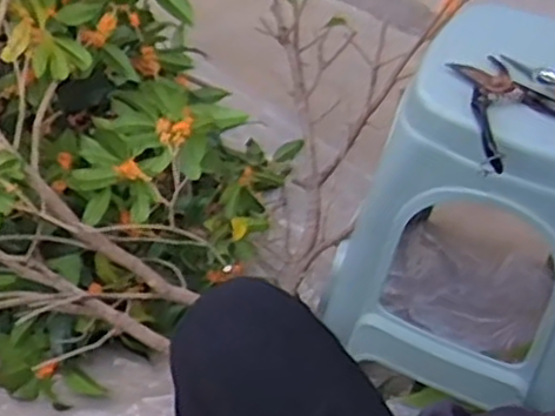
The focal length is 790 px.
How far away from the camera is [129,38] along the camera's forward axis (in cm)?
147.7

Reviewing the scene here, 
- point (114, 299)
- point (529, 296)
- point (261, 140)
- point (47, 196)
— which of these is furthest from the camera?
point (261, 140)

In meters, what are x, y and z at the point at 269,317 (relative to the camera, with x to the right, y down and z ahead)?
(-0.006, 0.081, 0.584)

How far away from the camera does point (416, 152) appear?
890mm

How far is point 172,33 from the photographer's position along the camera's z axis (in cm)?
151.8

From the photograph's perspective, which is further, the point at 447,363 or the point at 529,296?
the point at 529,296

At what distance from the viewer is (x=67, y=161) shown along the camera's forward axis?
1177 mm

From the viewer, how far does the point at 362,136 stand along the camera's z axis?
1.26 m

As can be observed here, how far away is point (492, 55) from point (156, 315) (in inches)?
23.78

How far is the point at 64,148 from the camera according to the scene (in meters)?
1.23

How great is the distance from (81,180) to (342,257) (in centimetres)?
37.0

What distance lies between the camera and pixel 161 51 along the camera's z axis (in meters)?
1.52

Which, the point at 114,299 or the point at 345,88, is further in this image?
the point at 345,88

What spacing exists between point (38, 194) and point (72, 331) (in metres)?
0.24

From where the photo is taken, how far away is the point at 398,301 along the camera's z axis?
124.0cm

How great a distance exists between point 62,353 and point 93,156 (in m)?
0.28

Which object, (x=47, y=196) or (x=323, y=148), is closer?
(x=47, y=196)

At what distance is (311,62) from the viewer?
1471 mm

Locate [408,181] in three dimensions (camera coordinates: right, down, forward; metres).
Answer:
(0.153, -0.031, 0.915)

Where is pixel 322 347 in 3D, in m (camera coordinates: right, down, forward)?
(0.033, 0.102, 0.578)

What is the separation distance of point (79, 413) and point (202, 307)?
22.30 inches

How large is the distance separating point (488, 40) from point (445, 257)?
496 millimetres

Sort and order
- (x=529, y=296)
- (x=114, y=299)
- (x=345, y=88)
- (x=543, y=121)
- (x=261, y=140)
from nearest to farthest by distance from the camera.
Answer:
(x=543, y=121) < (x=114, y=299) < (x=529, y=296) < (x=345, y=88) < (x=261, y=140)
